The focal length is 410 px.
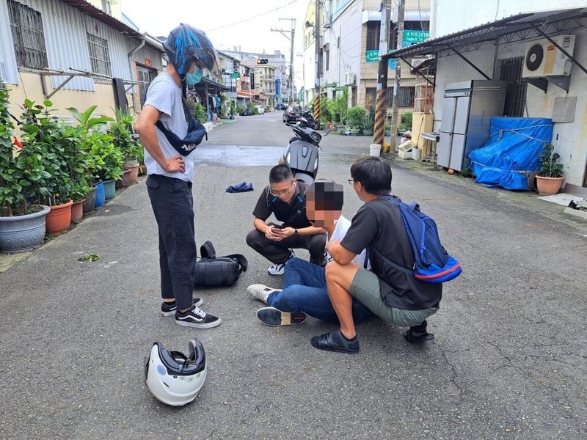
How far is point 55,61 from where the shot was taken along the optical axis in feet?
25.2

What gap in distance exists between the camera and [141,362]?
2623 mm

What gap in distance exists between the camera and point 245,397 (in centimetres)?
231

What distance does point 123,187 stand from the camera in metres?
8.09

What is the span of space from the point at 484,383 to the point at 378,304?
758 millimetres

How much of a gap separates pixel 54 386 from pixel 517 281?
3.76 metres

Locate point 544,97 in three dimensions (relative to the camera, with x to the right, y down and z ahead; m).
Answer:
(4.78, -2.34, 7.86)

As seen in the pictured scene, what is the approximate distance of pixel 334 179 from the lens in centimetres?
930

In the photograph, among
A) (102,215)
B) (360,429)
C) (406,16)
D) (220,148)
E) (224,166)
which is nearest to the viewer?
(360,429)

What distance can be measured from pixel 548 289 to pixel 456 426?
7.16 feet

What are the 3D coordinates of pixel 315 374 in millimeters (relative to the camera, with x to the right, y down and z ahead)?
(136, 936, 2508)

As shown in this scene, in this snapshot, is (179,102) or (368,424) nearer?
(368,424)

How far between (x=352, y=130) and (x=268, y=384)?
19891 millimetres

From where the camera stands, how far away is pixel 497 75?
936 centimetres

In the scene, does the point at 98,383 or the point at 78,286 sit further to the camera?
the point at 78,286

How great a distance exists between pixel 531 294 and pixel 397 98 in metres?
10.5

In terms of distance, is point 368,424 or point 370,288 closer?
point 368,424

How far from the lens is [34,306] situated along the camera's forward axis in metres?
3.36

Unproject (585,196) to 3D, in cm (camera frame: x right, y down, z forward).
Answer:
(501, -41, 709)

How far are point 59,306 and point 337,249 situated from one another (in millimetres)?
2387

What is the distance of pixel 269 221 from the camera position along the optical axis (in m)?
5.80

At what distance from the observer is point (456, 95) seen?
30.8 feet

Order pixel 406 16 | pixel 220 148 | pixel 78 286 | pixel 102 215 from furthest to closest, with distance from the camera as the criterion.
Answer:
pixel 406 16 > pixel 220 148 > pixel 102 215 > pixel 78 286
